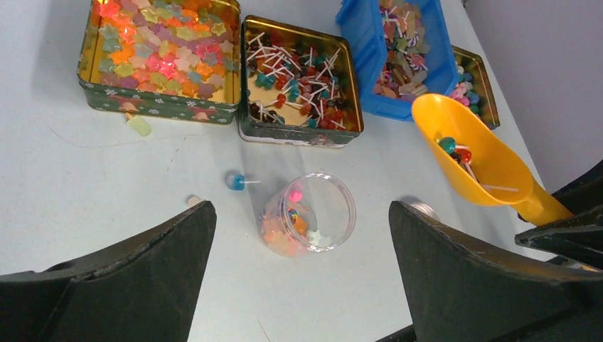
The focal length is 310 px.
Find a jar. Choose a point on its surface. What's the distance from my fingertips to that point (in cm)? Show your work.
Where the fingertips would meet: pixel (298, 208), depth ≈ 14.9 cm
Jar: pixel (308, 214), depth ≈ 41.2 cm
Forward = object depth - fingertip depth = 41.2 - 14.9 = 26.3 cm
Right of the fingertips ≈ 1.0 cm
Down from the fingertips ≈ 3.9 cm
Total distance = √(forward² + right² + down²) = √(26.3² + 1.0² + 3.9²) = 26.6 cm
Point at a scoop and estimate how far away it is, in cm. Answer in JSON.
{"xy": [444, 119], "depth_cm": 25.7}
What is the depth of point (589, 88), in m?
0.656
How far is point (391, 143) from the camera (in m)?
0.529
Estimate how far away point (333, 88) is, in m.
0.490
